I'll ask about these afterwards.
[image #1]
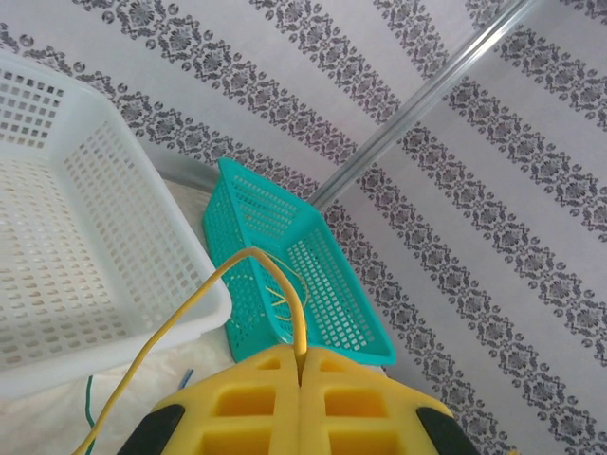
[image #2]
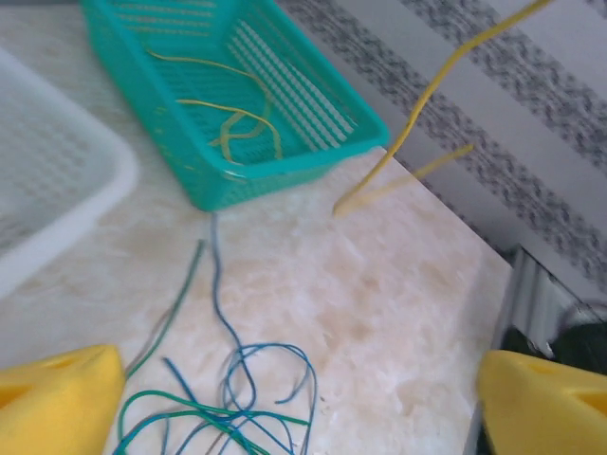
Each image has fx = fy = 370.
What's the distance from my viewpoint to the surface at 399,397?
14.4 in
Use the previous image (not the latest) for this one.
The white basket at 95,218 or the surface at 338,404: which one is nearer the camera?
the surface at 338,404
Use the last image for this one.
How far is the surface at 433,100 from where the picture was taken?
25.1 in
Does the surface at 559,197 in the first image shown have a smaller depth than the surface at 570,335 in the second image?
no
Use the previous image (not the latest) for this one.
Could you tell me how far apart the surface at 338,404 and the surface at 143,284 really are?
14.3 in
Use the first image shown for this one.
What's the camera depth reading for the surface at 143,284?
15.5 in
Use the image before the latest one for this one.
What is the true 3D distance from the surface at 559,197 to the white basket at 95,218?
29.6 in
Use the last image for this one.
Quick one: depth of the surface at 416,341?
16.6 in
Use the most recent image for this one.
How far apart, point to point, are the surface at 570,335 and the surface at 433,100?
16.9 in
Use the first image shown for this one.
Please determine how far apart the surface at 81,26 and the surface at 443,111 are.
27.5 in
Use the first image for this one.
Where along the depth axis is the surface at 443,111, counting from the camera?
32.5 in
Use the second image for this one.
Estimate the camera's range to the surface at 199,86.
19.9 in
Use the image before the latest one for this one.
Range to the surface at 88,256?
16.0 in
